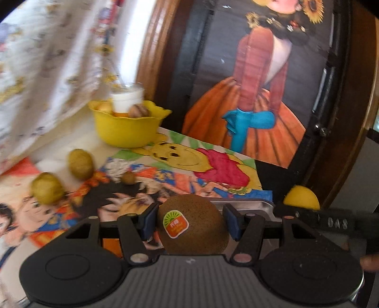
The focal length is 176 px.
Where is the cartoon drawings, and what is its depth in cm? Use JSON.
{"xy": [190, 163], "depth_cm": 44.6}
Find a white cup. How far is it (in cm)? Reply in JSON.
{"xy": [126, 100], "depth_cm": 36.6}
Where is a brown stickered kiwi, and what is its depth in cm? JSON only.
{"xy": [192, 225], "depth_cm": 12.0}
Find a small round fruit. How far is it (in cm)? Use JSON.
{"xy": [128, 178], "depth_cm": 30.5}
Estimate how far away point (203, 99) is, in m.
0.732
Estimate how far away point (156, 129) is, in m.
0.438
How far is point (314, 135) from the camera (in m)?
0.749
